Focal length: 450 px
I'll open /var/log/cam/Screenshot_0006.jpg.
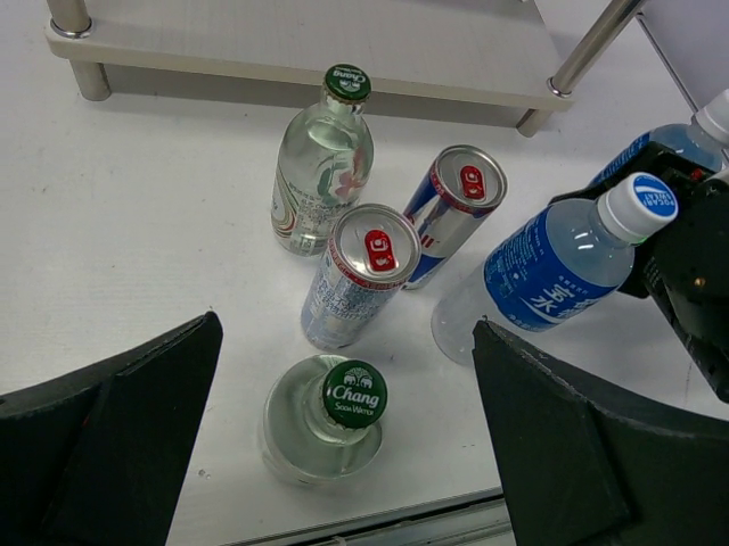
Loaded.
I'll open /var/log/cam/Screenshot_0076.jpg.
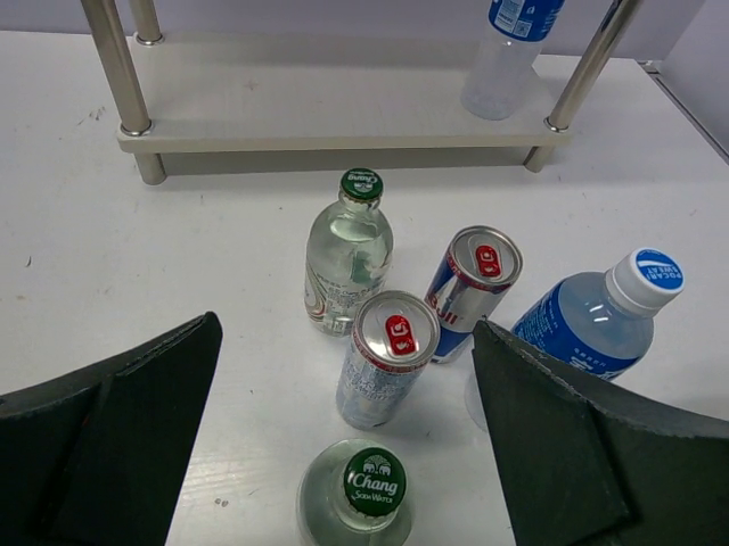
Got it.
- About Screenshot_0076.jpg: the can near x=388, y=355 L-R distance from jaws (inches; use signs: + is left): -0.8
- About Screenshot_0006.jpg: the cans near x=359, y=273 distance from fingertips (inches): 3.7
